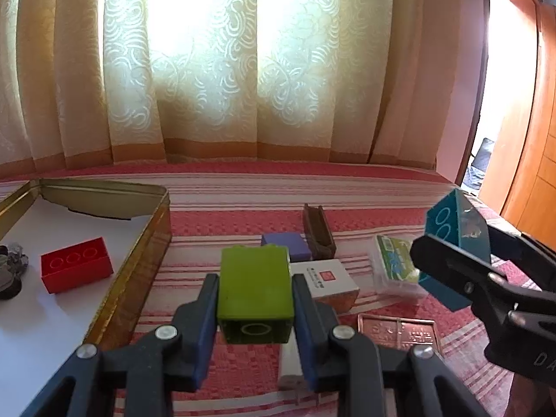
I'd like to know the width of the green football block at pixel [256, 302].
roughly 3.0 cm

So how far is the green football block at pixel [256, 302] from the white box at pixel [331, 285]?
roughly 11.2 cm

